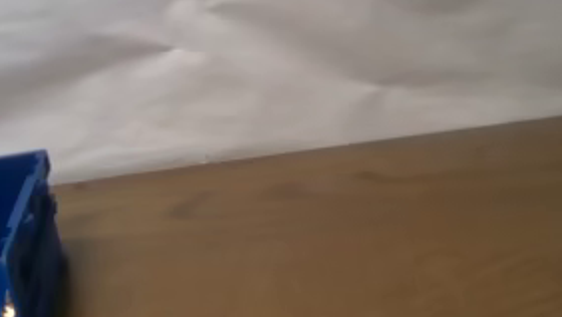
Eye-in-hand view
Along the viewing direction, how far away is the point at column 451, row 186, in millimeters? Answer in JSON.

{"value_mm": 543}

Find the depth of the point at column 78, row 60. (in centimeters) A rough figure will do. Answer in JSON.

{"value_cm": 55}

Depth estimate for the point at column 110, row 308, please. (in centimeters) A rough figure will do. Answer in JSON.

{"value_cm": 42}

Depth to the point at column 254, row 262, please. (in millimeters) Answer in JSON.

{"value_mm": 459}

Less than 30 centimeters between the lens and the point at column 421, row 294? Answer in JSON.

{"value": false}

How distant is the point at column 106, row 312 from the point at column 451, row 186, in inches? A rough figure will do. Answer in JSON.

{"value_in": 12}

